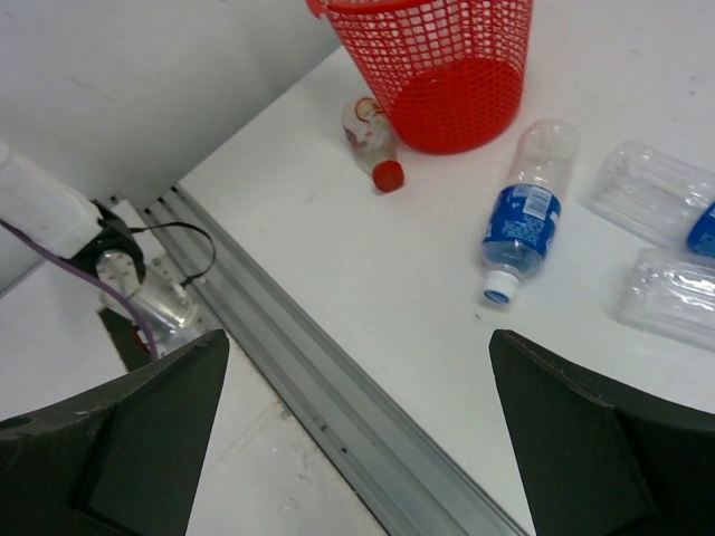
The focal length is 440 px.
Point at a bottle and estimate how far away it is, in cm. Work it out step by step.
Location: (527, 209)
Edges: (496, 201), (557, 221)
Apparent size = √((557 − 496)² + (221 − 201)²) = 64 px
True size ≈ 6.2 cm
Depth = focal length × true size / apparent size = 440 × 6.2 / 64 = 42.6 cm
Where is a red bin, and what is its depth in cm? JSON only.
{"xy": [440, 61], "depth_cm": 45.5}
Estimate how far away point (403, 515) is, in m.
0.365
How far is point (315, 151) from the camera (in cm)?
66.8
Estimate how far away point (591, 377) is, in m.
0.097
